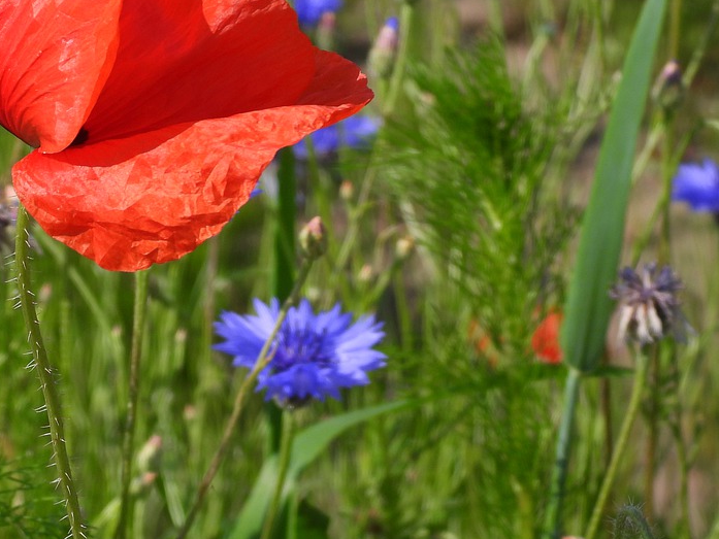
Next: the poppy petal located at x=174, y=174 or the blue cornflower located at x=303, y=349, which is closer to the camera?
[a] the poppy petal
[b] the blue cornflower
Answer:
[a] the poppy petal
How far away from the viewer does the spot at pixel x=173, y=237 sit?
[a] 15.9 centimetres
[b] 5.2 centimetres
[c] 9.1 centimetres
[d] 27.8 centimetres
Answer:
[d] 27.8 centimetres
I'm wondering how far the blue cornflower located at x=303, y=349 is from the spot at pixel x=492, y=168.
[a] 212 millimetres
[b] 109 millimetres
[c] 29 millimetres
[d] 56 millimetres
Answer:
[d] 56 millimetres
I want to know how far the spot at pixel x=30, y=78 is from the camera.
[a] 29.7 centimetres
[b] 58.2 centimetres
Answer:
[a] 29.7 centimetres
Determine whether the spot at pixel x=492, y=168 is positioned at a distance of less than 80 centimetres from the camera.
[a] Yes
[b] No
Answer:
[a] Yes
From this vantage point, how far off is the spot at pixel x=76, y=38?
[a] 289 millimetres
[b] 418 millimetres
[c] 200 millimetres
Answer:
[a] 289 millimetres
